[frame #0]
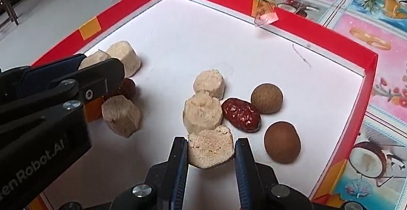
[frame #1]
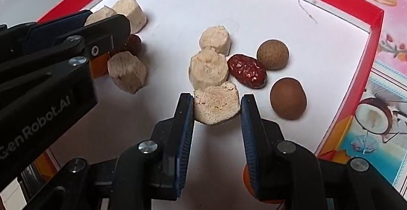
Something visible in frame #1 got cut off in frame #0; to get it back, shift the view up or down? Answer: down
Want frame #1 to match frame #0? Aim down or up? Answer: up
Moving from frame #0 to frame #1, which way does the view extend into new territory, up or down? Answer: down
